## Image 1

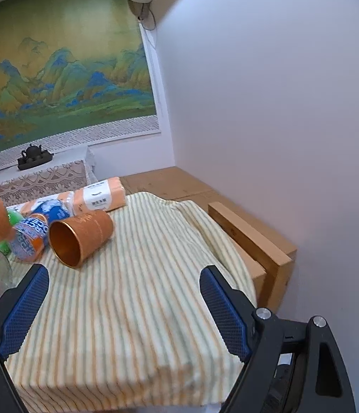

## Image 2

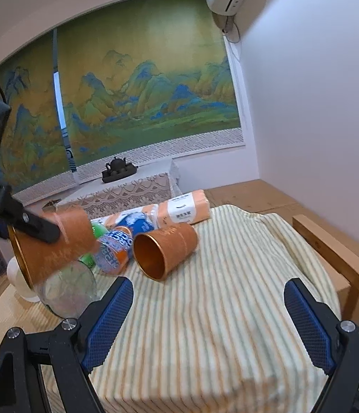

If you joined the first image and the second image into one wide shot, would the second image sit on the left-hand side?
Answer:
Yes.
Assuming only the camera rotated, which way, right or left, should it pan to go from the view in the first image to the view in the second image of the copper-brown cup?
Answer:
Left.
